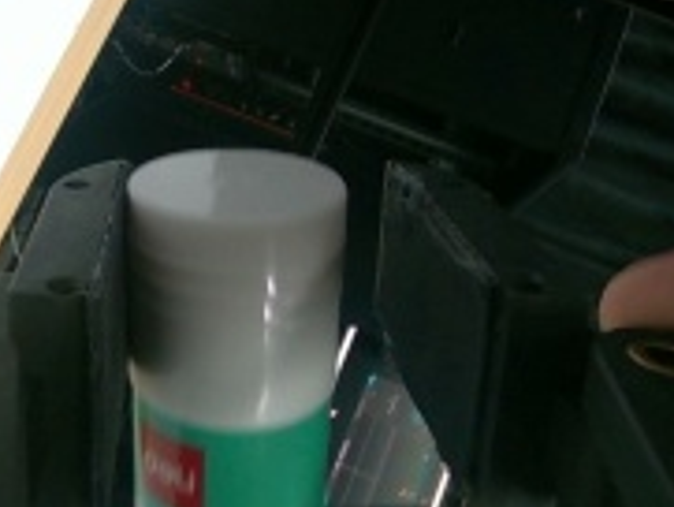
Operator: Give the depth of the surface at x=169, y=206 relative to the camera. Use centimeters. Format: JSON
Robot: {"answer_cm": 8.8}
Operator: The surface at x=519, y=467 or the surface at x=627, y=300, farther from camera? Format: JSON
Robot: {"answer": "surface at x=627, y=300"}
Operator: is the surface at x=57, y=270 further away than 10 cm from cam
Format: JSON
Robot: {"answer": false}
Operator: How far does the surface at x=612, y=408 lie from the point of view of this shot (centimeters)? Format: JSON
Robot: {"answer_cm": 7.3}
